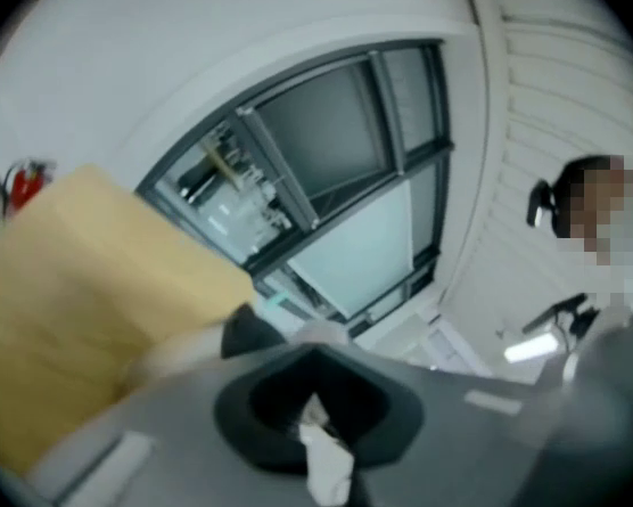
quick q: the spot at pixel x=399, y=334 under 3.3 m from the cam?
yes
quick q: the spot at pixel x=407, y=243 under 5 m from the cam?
yes
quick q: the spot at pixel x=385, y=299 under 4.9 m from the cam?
yes
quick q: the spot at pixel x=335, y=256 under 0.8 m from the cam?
no
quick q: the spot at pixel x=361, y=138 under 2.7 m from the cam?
yes
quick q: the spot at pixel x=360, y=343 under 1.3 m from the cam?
no
